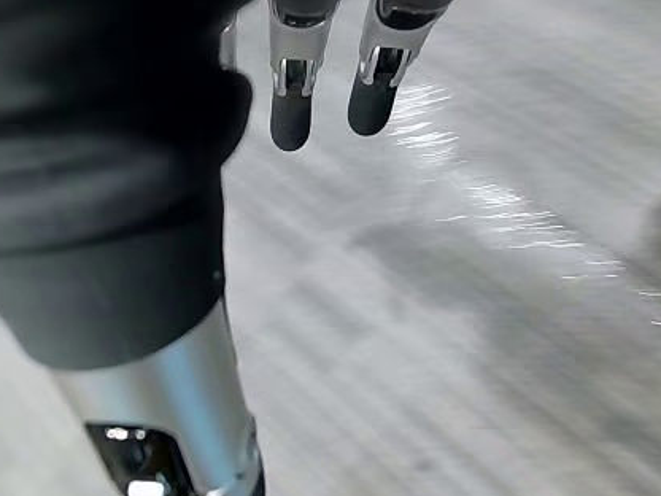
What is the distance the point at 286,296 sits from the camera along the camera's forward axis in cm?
63.0

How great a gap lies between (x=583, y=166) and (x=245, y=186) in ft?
1.296

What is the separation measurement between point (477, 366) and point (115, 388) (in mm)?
543

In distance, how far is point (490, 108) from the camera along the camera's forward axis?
0.566 m

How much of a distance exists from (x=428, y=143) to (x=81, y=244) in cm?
56.0

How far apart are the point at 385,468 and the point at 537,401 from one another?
187 millimetres

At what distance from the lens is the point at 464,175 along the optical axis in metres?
0.572

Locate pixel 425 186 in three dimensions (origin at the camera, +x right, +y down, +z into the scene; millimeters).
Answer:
(108, -73, 584)

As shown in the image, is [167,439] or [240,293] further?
[240,293]

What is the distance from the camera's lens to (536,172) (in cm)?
55.4

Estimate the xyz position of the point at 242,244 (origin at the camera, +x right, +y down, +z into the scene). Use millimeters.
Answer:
(-123, -6, 654)

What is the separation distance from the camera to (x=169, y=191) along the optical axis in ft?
0.193

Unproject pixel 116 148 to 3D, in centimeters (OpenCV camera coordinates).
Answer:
(-2.5, -1.2, 5.3)

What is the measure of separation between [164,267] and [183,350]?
0.016 meters

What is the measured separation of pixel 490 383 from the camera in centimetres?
56.5

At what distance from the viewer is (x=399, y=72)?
0.182m

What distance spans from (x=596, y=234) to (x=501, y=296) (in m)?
0.111

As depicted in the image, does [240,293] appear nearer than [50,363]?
No

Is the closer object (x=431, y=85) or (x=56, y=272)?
(x=56, y=272)

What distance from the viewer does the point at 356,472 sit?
0.611m

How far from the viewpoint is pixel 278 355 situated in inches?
25.08
